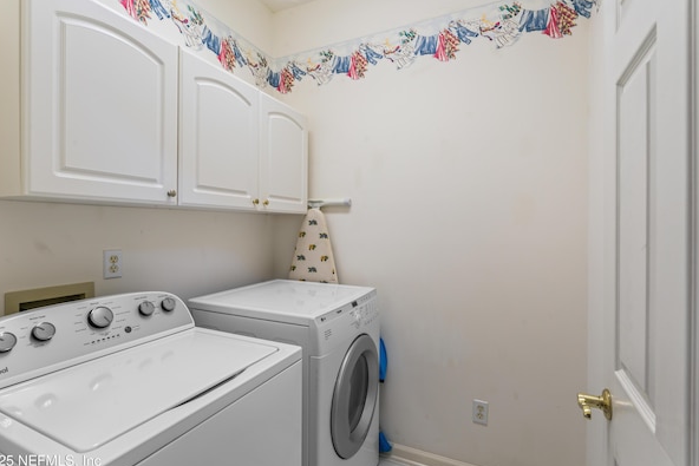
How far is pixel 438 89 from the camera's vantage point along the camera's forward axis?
6.27 feet

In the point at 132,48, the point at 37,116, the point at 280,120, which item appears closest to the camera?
the point at 37,116

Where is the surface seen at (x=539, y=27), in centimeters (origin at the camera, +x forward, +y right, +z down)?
(169, 93, -100)

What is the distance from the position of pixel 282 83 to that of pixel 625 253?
7.31 feet

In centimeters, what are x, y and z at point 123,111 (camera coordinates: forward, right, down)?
(115, -75, -40)

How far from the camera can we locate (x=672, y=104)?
496 millimetres

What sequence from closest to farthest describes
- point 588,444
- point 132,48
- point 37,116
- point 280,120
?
point 37,116, point 132,48, point 588,444, point 280,120

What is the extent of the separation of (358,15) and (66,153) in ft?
5.89

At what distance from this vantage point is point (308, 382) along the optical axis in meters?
1.32

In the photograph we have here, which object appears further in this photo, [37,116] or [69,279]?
[69,279]

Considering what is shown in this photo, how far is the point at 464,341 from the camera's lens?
1874 mm

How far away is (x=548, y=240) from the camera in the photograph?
1.69 meters

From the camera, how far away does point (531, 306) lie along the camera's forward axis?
5.68 feet

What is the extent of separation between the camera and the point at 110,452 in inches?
25.5

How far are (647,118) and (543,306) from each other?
4.29 feet

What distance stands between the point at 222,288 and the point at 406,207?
1154 millimetres

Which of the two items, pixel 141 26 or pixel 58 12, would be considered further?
pixel 141 26

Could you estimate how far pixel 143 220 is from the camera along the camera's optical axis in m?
1.55

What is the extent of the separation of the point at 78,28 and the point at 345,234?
4.95 ft

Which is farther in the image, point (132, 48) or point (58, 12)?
point (132, 48)

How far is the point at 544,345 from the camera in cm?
171

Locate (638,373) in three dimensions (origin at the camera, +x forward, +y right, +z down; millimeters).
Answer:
(644, 536, 261)

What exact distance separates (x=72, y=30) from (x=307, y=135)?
1328mm
